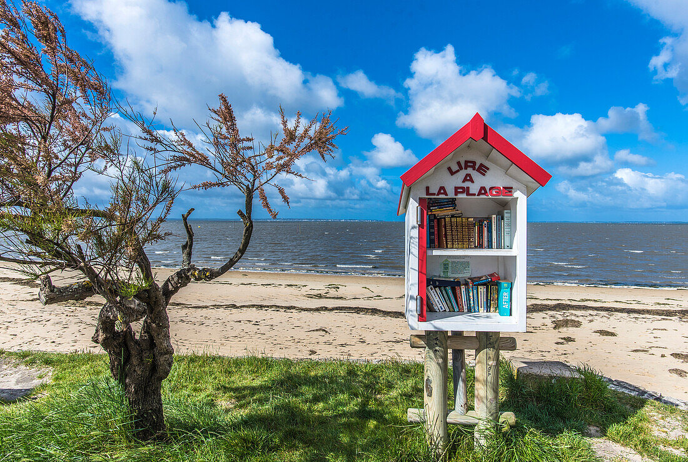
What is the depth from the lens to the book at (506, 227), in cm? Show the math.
Edges: (504, 210), (506, 249)
Actual span across the line of sight ≈ 39.8 cm
Apparent span = √((506 − 504)² + (249 − 210)²) = 39 px
Focal length ≈ 350 px
Depth = focal length × actual span ÷ apparent span = 350 × 39.8 ÷ 39 = 357.2 cm
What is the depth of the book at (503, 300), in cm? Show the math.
Edges: (504, 280), (504, 316)
Actual span across the line of sight ≈ 37.5 cm
Apparent span = 316 − 280 = 36 px
Depth = focal length × actual span ÷ apparent span = 350 × 37.5 ÷ 36 = 364.6 cm
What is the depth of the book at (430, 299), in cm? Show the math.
Edges: (426, 287), (435, 312)
Actual span across the line of sight ≈ 28.7 cm
Apparent span = √((435 − 426)² + (312 − 287)²) = 27 px
Depth = focal length × actual span ÷ apparent span = 350 × 28.7 ÷ 27 = 372.0 cm
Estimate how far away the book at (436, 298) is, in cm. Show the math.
Edges: (429, 285), (442, 311)
Actual span across the line of sight ≈ 31.1 cm
Apparent span = √((442 − 429)² + (311 − 285)²) = 29 px
Depth = focal length × actual span ÷ apparent span = 350 × 31.1 ÷ 29 = 375.3 cm
